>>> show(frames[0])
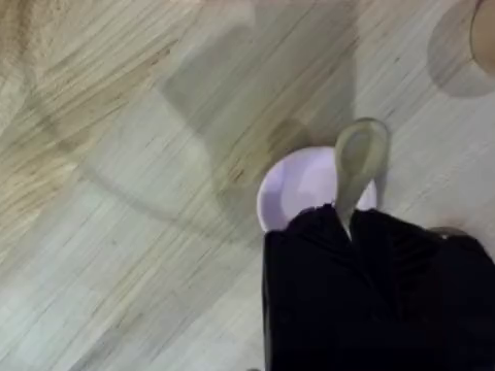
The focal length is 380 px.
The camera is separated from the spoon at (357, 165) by twenty centimetres.
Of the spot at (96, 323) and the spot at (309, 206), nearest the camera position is the spot at (309, 206).
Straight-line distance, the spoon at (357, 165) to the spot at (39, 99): nineteen centimetres.
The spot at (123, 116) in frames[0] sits twenty-three centimetres from the camera.
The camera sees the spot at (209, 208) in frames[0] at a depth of twenty-six centimetres.
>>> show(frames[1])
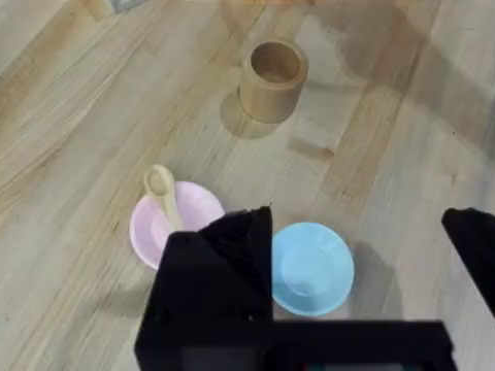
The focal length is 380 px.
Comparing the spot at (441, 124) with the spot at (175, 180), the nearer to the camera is the spot at (175, 180).
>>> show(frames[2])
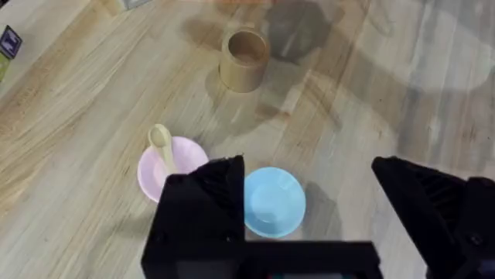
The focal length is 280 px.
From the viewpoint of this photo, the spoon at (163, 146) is thirty-two centimetres away.
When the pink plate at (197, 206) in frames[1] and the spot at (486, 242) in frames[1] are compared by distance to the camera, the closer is the spot at (486, 242) in frames[1].
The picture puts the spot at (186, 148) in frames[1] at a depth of thirty-six centimetres.
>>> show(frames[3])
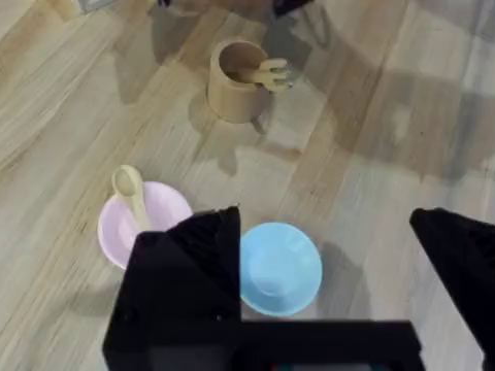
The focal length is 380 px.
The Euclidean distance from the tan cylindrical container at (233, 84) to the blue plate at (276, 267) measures sixteen centimetres.
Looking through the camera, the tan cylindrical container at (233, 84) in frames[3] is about thirty-two centimetres away.
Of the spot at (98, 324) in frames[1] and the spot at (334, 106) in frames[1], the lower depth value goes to the spot at (98, 324) in frames[1].
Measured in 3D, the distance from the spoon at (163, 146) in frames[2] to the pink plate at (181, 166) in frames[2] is three centimetres.
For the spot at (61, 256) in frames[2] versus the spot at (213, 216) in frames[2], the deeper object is the spot at (61, 256) in frames[2].
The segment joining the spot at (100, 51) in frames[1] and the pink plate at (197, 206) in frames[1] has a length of nineteen centimetres.
